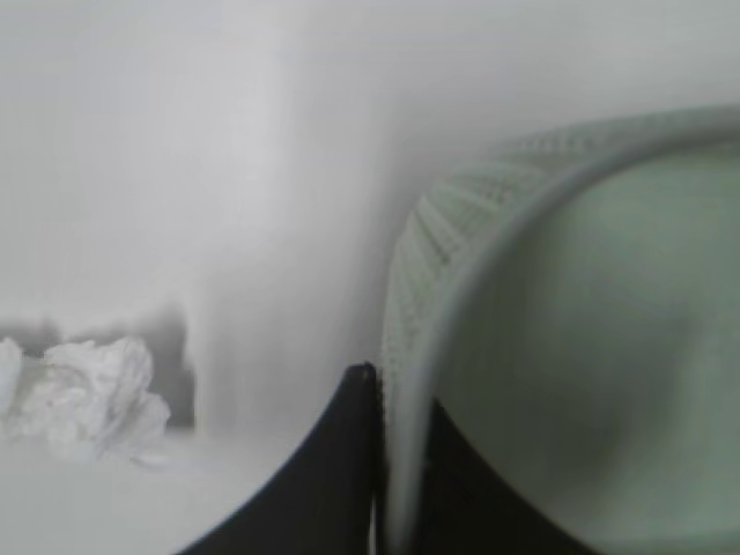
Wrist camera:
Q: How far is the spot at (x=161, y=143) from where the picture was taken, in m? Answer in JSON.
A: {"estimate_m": 0.172}
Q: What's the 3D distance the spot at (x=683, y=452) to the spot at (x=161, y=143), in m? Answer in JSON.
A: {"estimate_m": 0.187}
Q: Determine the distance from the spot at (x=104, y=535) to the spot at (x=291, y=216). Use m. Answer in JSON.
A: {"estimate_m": 0.135}
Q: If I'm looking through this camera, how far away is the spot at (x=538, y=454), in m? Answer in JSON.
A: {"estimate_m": 0.169}
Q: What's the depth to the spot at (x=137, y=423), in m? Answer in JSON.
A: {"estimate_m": 0.168}
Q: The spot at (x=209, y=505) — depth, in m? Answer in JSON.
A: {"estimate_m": 0.203}
